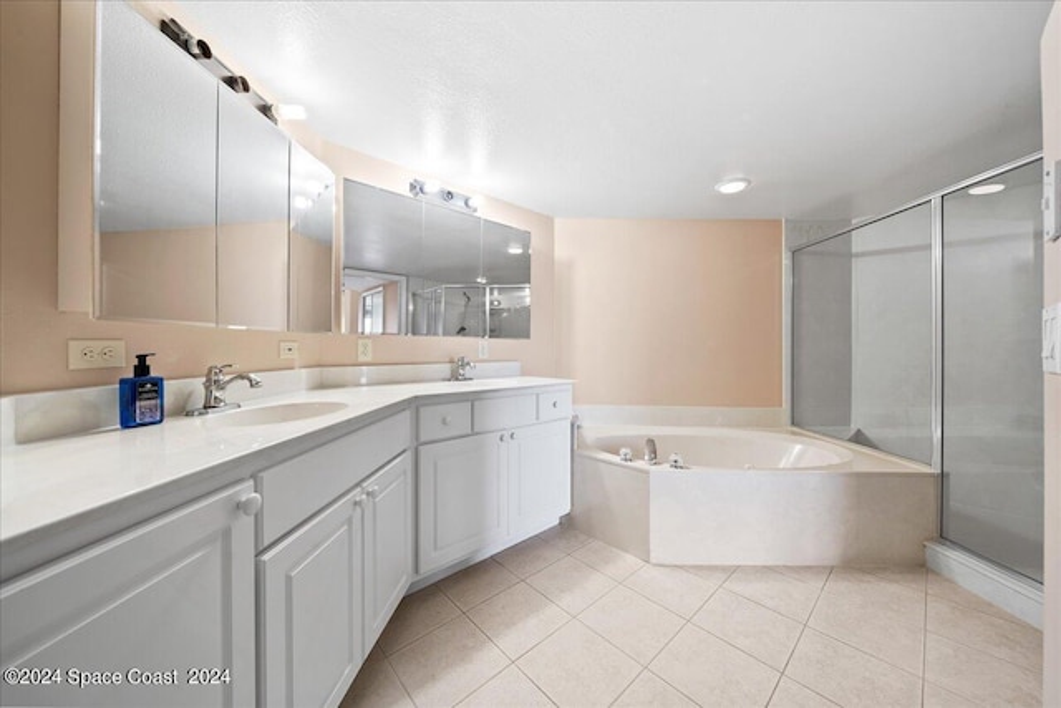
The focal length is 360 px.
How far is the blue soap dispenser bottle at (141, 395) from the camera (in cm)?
89.9
